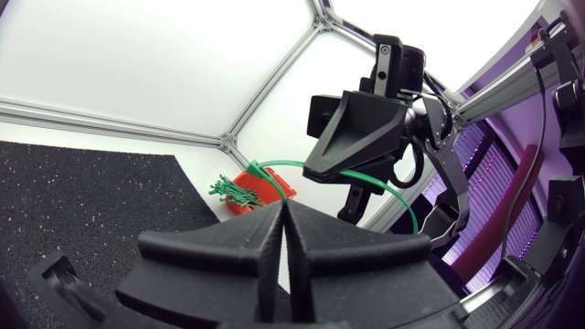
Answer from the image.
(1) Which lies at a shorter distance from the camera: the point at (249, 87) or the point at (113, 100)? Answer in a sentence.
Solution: It's the point at (113, 100).
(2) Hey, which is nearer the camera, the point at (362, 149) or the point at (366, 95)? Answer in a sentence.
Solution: That would be the point at (362, 149).
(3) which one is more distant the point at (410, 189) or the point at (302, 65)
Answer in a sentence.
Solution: The point at (302, 65) lies farther out.
